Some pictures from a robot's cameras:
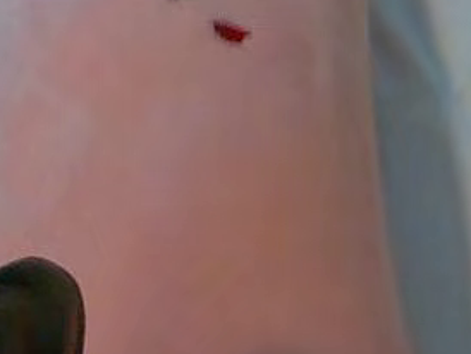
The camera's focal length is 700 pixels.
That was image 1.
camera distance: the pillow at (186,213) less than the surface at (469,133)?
Yes
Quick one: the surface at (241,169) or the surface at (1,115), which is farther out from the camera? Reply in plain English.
Checking the surface at (1,115) against the surface at (241,169), the farther from the camera turns out to be the surface at (1,115).
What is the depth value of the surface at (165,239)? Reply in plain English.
In camera coordinates, the surface at (165,239) has a depth of 0.165 m.
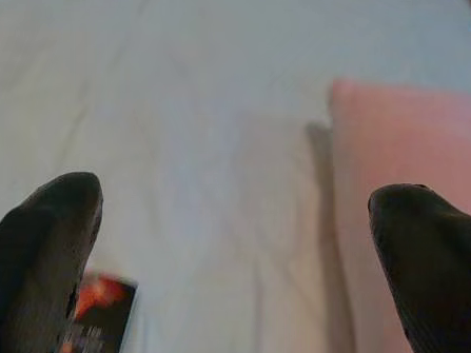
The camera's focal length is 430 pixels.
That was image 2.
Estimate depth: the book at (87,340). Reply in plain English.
The image puts the book at (87,340) at a depth of 0.253 m.
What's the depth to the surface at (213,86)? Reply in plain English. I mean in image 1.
The surface at (213,86) is at a depth of 0.202 m.
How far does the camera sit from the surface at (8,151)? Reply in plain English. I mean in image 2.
Relative to the camera, the surface at (8,151) sits at a depth of 0.341 m.
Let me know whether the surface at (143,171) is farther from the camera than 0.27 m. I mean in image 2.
Yes
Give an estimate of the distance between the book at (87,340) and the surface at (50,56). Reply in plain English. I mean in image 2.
Going straight from the book at (87,340) to the surface at (50,56) covers 0.308 m.
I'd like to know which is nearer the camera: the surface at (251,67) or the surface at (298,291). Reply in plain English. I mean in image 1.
Out of the surface at (251,67) and the surface at (298,291), closest to the camera is the surface at (298,291).
